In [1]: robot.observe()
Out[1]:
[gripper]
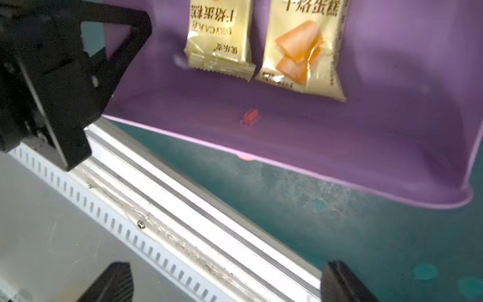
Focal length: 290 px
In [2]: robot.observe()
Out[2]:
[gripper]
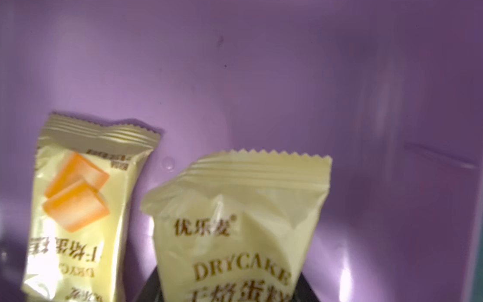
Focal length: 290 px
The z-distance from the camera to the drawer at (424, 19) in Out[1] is 7.1 in.
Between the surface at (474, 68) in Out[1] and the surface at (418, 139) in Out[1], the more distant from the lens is the surface at (418, 139) in Out[1].
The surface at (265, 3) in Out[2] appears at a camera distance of 5.0 in.
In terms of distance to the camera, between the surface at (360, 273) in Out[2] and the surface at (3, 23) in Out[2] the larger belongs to the surface at (360, 273) in Out[2].
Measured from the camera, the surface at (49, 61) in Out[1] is 5.3 in away.
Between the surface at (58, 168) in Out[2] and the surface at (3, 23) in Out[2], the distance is 2.8 in.
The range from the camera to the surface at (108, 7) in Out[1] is 6.4 in.
